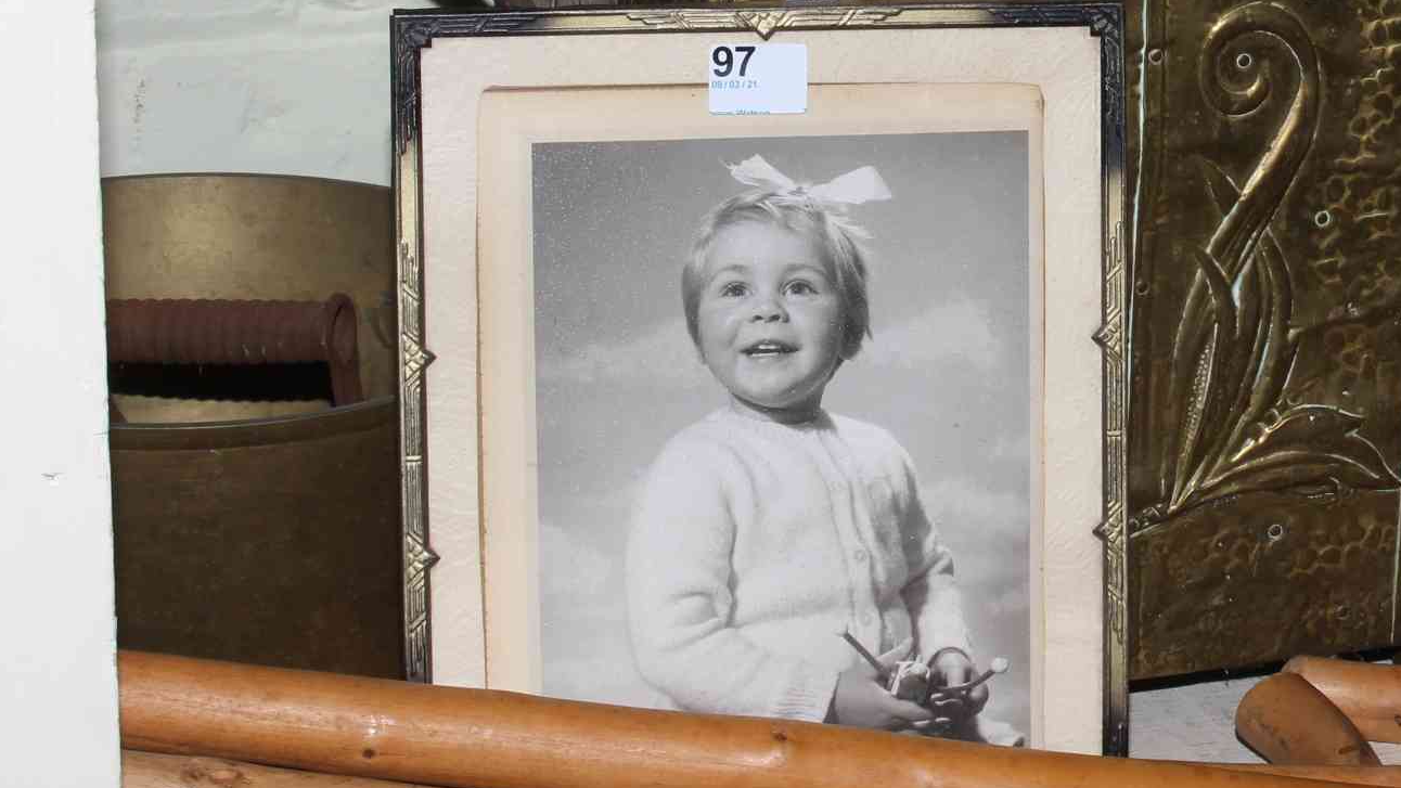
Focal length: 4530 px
depth reading for the framed black and white photograph - 1.5 m
